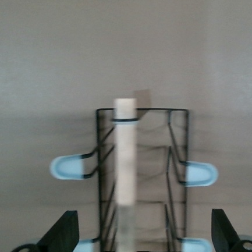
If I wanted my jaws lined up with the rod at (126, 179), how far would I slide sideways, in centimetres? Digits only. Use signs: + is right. -1.5
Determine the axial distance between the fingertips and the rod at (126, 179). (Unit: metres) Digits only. 0.009
